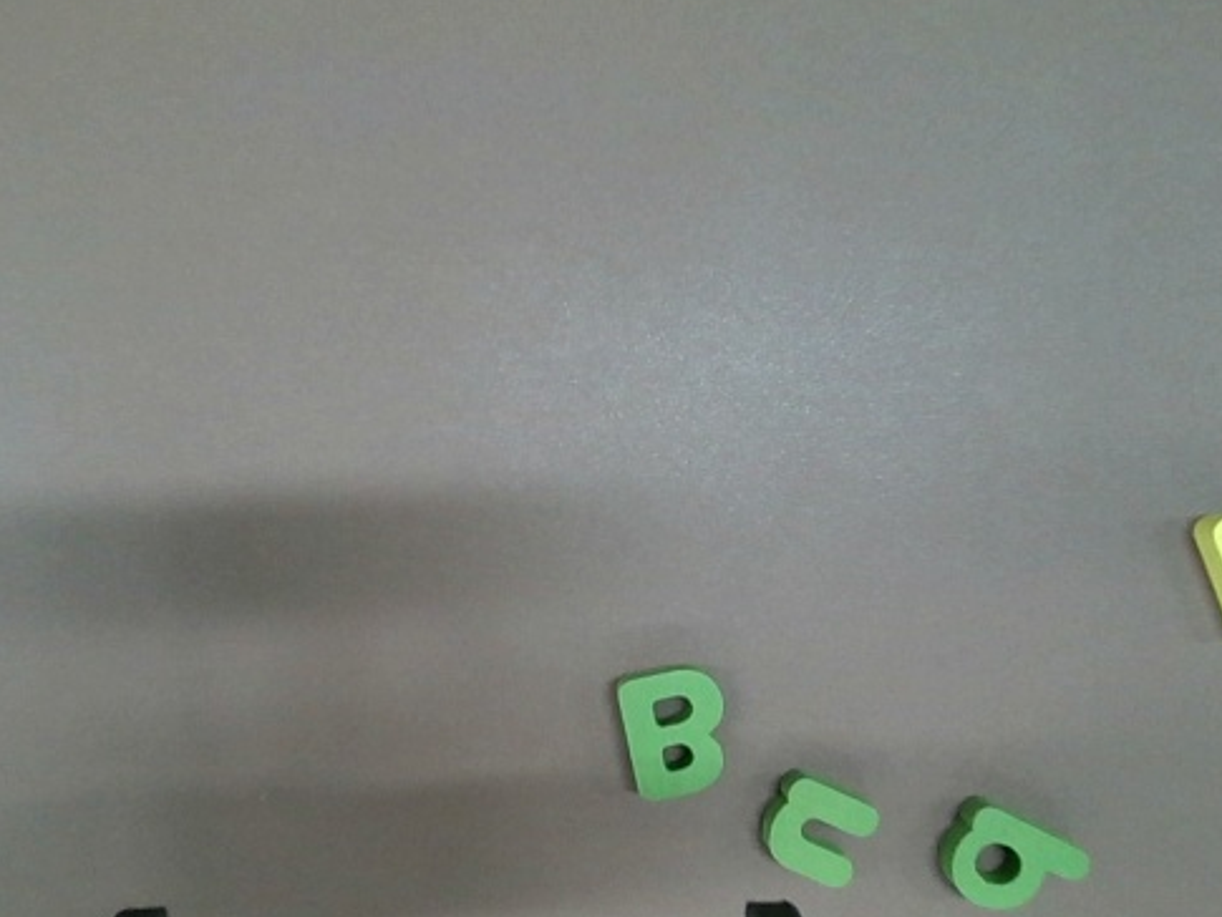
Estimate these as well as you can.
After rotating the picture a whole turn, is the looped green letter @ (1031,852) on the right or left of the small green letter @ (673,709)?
right
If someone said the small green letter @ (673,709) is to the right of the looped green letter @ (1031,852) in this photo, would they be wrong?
yes
